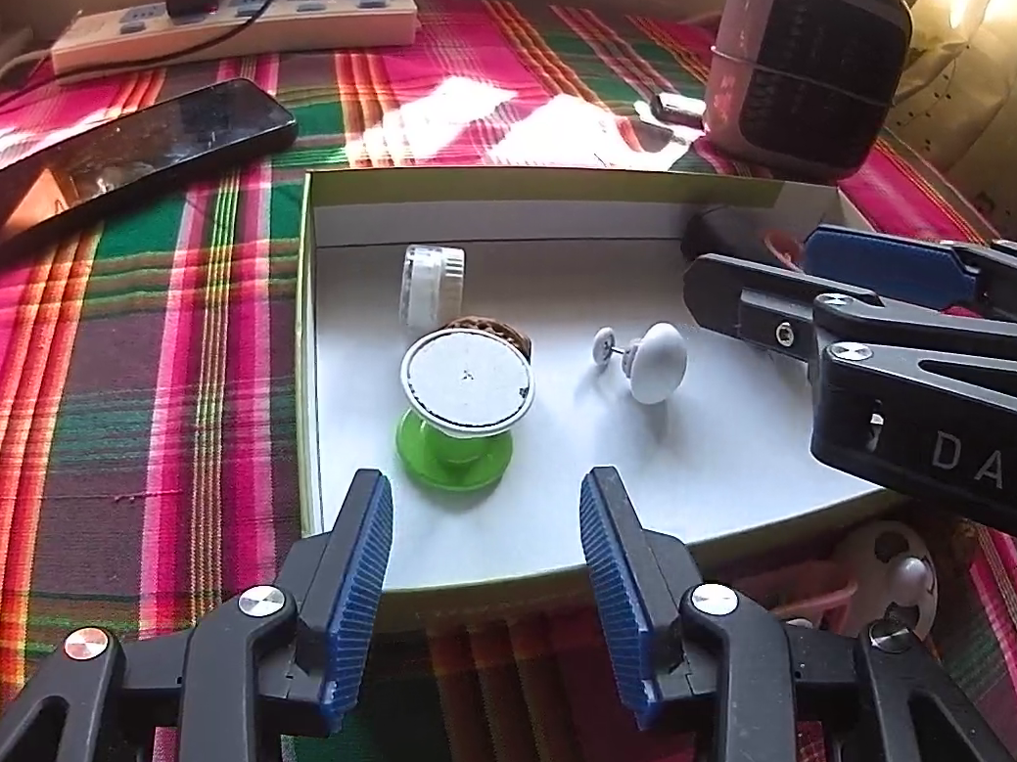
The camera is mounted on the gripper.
<question>How wide must the gripper open to fit around the white lid near (x=464, y=379)?</question>
<answer>Approximately 33 millimeters</answer>
<question>Tell me which of the white lid near (x=464, y=379) and the phone near (x=111, y=167) is more distant from the lens.</question>
<answer>The phone</answer>
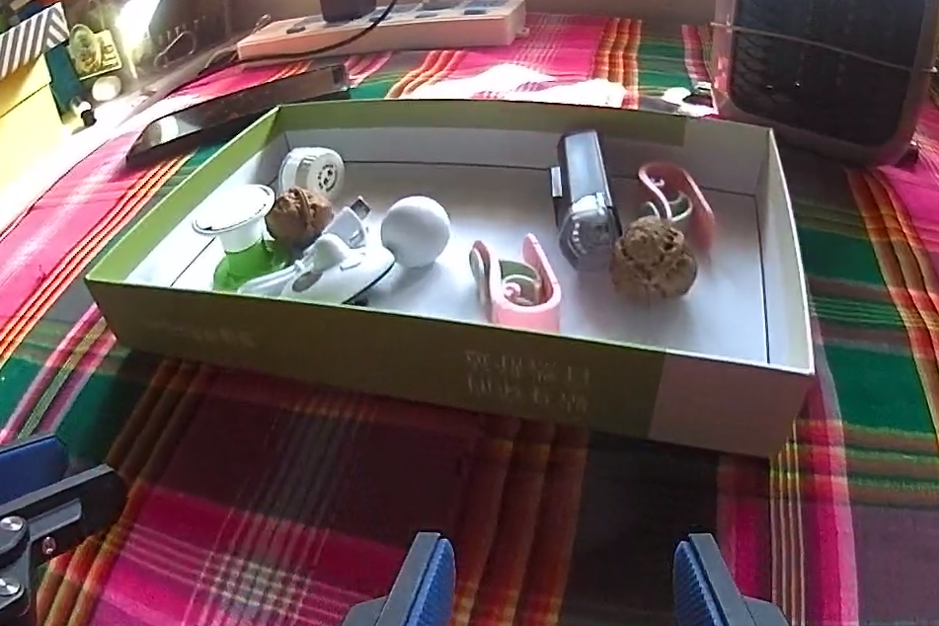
<question>Tell me which of the brown walnut-like ball near (x=653, y=262) and the small heater near (x=828, y=4) is more distant from the lens.</question>
<answer>The small heater</answer>
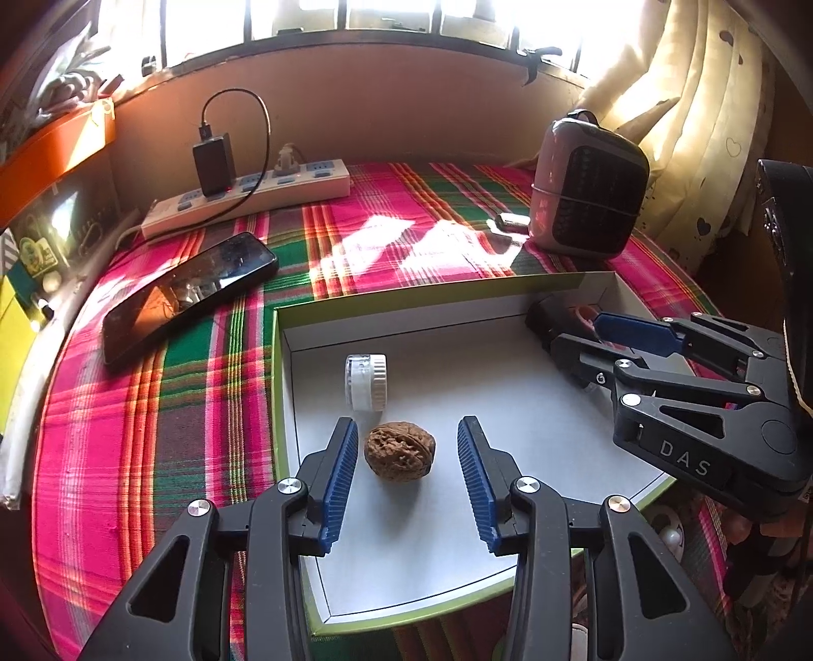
<question>Tell me which of the black phone near (x=235, y=265) and the plaid cloth near (x=162, y=434) is more distant from the lens.</question>
<answer>The black phone</answer>
